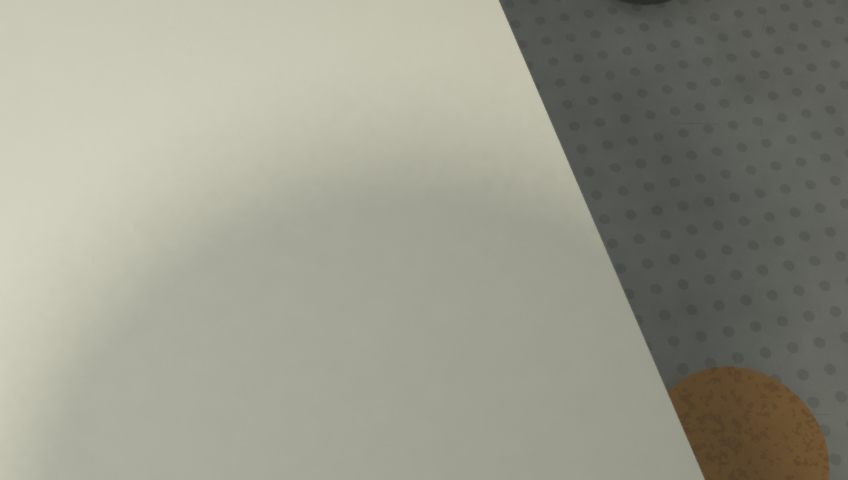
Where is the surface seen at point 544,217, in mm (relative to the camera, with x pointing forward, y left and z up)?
(201, -21, 4)

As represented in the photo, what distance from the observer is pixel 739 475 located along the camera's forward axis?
614mm

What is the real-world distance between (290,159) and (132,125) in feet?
0.095

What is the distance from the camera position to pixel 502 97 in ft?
0.695

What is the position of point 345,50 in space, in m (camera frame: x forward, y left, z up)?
(0.214, 0.015, 0.035)

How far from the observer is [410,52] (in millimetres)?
215

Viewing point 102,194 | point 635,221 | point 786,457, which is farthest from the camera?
point 635,221

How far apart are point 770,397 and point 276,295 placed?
0.500 metres

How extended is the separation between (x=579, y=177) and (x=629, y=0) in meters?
0.138

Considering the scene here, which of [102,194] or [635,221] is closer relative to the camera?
[102,194]

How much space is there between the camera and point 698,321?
0.658 metres

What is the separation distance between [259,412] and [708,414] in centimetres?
48.7

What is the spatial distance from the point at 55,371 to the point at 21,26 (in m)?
0.069

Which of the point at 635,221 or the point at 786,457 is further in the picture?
the point at 635,221

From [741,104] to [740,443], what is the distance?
226mm

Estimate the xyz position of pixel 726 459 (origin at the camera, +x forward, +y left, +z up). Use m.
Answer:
(0.617, -0.163, -0.118)

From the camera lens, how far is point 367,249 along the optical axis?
19.6 cm

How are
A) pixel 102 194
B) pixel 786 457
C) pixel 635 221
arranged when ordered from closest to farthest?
pixel 102 194 → pixel 786 457 → pixel 635 221

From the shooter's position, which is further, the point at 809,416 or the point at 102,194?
the point at 809,416

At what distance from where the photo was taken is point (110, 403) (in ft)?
0.592

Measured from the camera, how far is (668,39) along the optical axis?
0.749 metres

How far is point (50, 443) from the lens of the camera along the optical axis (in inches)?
6.97

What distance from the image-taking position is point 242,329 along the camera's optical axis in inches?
7.38
